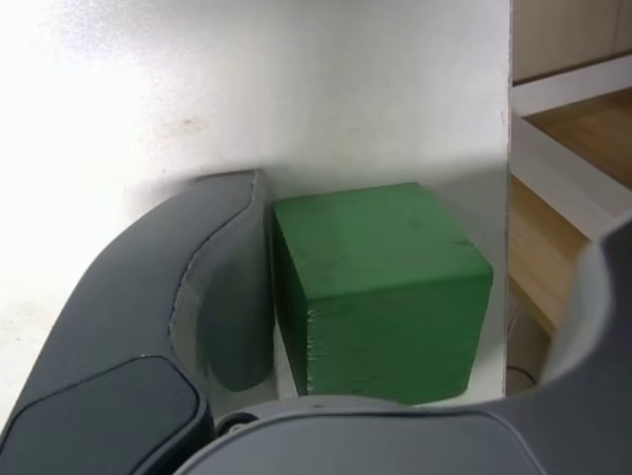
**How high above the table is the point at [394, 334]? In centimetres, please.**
4.0 centimeters

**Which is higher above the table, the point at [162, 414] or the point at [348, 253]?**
the point at [162, 414]

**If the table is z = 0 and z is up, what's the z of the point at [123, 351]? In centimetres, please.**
6.4 centimeters

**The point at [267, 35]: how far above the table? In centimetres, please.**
0.0 centimeters

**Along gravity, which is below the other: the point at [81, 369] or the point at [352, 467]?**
the point at [81, 369]

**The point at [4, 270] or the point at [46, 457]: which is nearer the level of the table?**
the point at [4, 270]

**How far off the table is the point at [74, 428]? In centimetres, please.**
7.5 centimeters

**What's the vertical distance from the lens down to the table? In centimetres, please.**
12.1 centimeters

